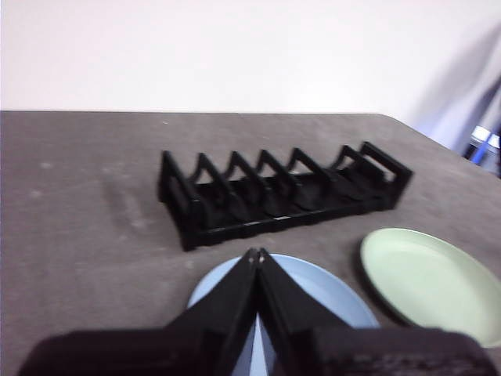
Between the green plate near column 430, row 283 and the blue plate near column 327, row 291, the end effector is closest to the blue plate.
